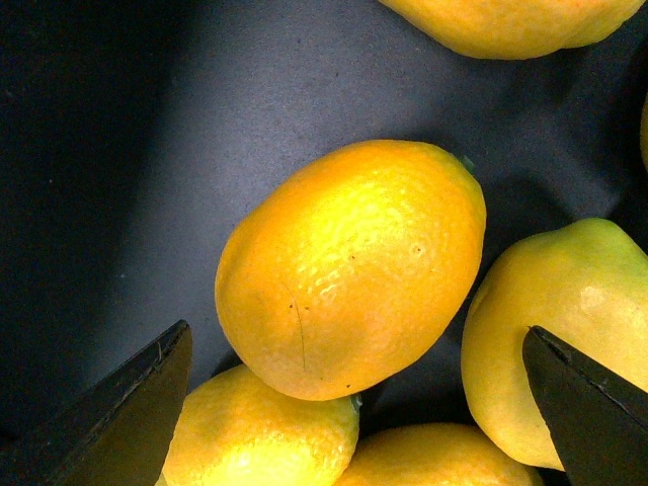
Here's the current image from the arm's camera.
grip width for the lemon seen at (342, 277) (centimetres) = 8.0
depth at the lemon seen at (342, 277) (centimetres) = 9.5
